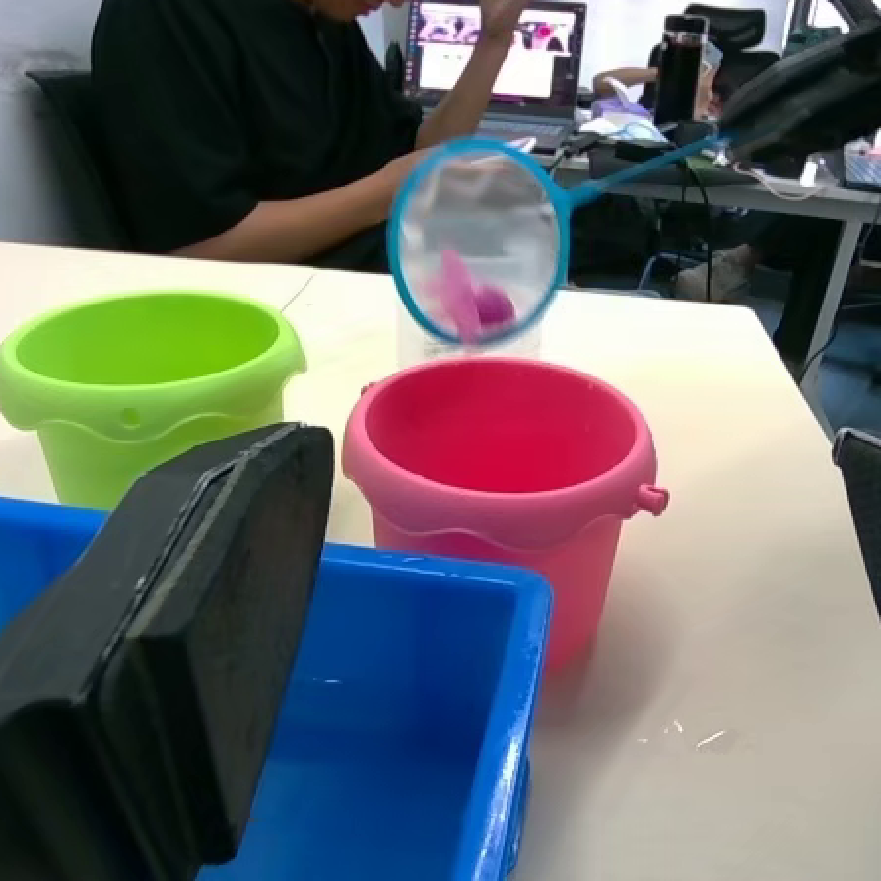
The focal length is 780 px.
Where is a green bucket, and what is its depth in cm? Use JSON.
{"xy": [142, 389], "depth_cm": 30.4}
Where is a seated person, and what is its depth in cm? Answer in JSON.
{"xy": [261, 95], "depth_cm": 89.3}
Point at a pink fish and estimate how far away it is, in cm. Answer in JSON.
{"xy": [466, 300], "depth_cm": 32.7}
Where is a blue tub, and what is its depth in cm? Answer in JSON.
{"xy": [430, 704], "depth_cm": 25.0}
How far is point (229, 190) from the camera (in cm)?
89.4
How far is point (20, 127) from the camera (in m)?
0.92
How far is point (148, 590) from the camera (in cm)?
6.0
